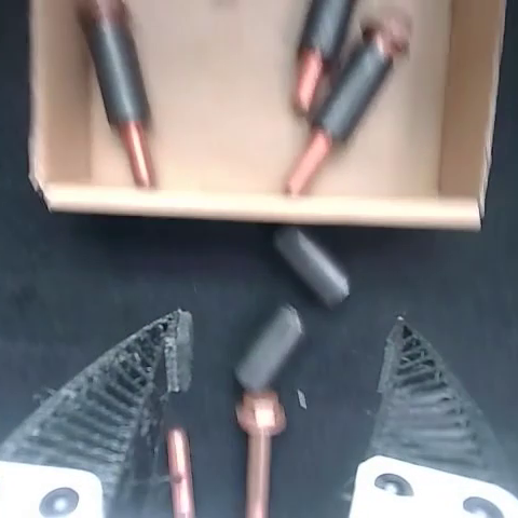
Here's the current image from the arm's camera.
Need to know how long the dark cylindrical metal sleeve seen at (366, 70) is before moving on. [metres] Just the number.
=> 0.037
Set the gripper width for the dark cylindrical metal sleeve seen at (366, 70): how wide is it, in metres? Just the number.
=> 0.015
